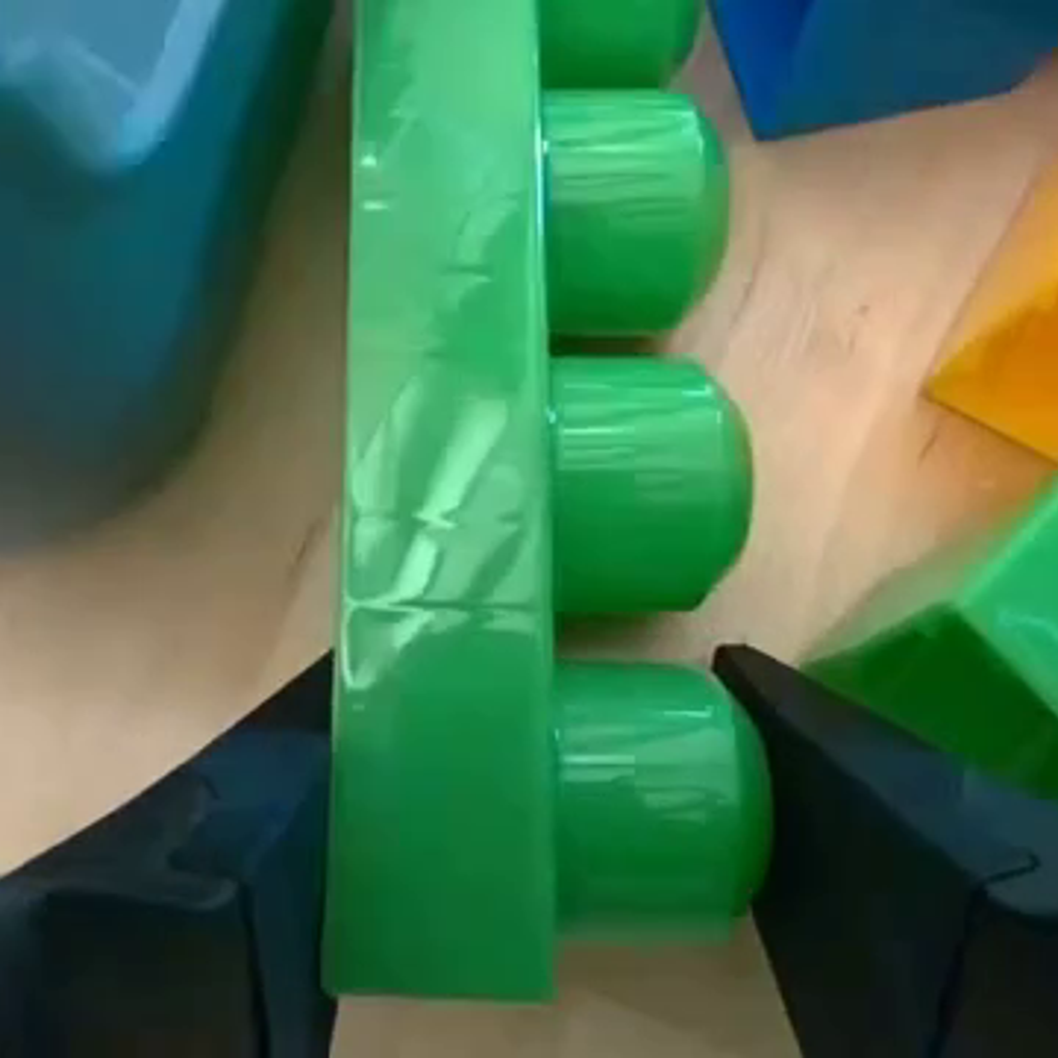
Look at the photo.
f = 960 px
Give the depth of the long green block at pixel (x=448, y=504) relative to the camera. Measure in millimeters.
82 millimeters or so.
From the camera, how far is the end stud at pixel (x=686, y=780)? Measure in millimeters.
Roughly 79 millimeters from the viewpoint.
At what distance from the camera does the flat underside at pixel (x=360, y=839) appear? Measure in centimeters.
7.6 centimeters or so.
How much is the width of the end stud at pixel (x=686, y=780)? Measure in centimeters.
Looks like 1.8 centimeters.
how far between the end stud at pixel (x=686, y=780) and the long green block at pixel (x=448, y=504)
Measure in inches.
1.2 inches
